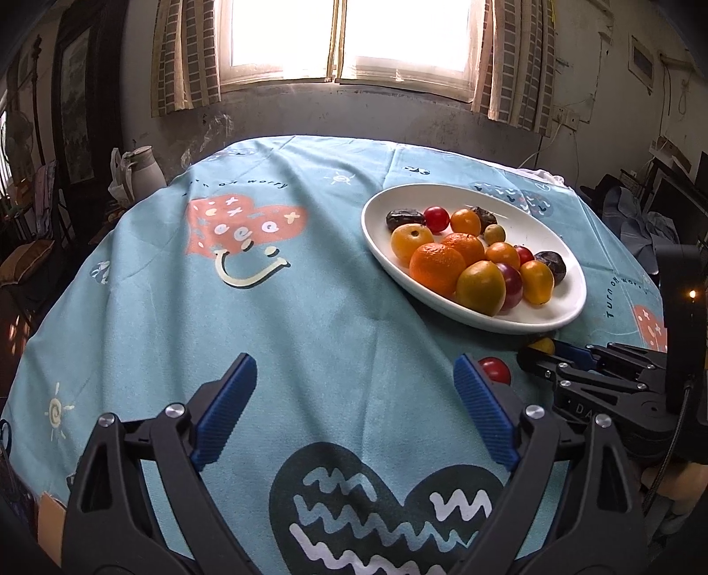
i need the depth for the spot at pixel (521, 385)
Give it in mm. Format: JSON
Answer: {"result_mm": 168}
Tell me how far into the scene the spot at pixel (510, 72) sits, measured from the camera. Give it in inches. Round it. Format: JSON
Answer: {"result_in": 23}
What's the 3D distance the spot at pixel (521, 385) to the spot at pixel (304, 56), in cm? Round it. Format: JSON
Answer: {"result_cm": 114}
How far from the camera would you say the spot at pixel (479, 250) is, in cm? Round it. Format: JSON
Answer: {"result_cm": 23}
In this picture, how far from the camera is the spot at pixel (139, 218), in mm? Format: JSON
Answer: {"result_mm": 268}
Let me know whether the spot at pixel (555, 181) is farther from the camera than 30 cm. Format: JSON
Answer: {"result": true}
